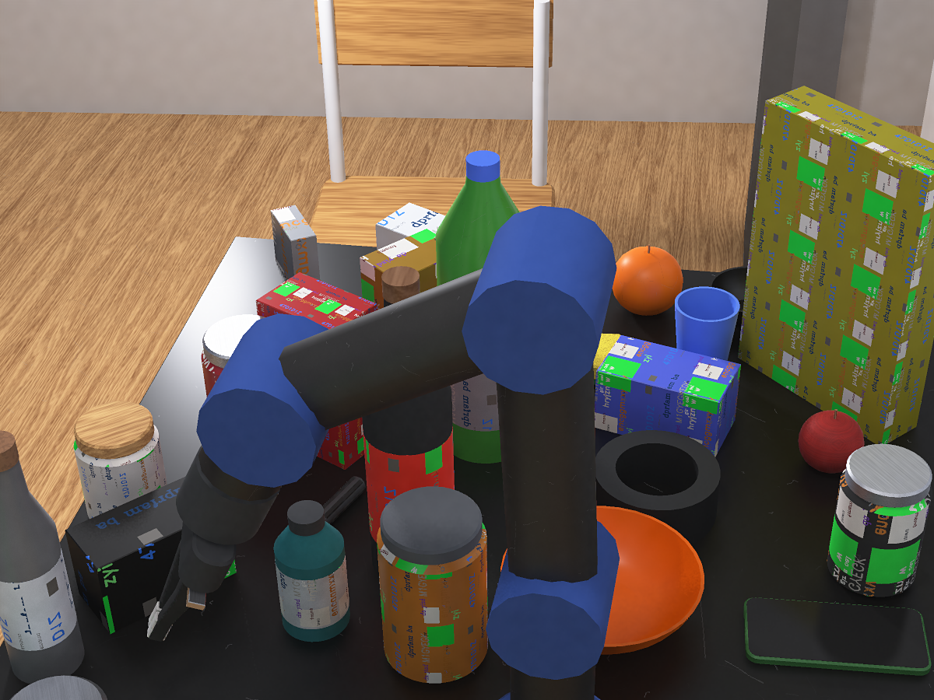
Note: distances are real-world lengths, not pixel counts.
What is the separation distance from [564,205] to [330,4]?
1175 millimetres

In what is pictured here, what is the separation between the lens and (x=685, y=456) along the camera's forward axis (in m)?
1.405

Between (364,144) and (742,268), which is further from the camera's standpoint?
(364,144)

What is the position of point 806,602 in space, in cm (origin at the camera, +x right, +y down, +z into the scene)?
(29.2, 21.7, 129.4)

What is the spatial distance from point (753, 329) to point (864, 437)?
6.46 inches

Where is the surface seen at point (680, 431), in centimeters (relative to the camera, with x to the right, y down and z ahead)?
(20.8, 7.9, 146.5)

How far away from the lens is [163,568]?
4.228ft

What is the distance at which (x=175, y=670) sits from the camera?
1251 millimetres

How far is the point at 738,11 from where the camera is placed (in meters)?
3.851

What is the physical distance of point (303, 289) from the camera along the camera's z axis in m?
1.432

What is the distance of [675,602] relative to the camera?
1285mm

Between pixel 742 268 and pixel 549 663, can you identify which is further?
pixel 742 268

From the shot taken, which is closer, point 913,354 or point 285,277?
point 913,354

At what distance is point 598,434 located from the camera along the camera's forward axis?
1503 millimetres

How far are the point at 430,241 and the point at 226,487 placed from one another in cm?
54.9

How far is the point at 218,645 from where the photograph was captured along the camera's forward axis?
4.181ft

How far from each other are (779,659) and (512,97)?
115.97 inches
